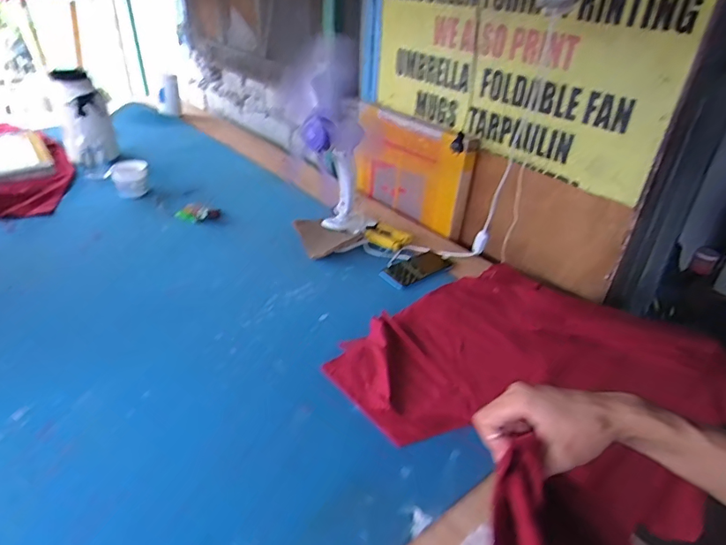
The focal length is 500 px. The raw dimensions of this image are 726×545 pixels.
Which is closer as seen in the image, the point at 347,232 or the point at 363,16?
the point at 347,232

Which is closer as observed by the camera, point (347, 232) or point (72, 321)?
point (72, 321)

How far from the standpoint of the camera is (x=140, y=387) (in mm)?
788

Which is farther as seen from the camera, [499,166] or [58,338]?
[499,166]

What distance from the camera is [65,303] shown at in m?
0.968

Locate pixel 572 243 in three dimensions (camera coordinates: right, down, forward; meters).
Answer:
(0.456, -0.063, 1.087)

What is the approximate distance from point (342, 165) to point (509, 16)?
46.1 cm

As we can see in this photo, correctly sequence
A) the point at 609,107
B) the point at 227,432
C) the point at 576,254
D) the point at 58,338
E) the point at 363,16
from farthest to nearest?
the point at 363,16 > the point at 576,254 > the point at 609,107 > the point at 58,338 > the point at 227,432

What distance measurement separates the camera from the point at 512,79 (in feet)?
3.525

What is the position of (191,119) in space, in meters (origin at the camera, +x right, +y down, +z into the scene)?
(-0.697, -0.620, 2.008)

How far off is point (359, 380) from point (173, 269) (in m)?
0.523

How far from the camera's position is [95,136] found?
1442mm

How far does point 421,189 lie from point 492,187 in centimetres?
21.2

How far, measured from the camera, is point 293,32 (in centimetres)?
176.0

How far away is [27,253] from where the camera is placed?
3.601 ft

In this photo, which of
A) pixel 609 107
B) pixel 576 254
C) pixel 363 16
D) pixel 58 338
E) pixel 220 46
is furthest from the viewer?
pixel 220 46

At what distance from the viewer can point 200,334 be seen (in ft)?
2.928

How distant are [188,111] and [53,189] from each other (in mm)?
836

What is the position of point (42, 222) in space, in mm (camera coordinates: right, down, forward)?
(-792, -124, 1211)

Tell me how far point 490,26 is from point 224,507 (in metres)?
1.065

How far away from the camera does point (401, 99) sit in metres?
1.355

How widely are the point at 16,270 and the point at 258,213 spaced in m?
0.539

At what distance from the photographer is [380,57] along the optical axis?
1.386 metres
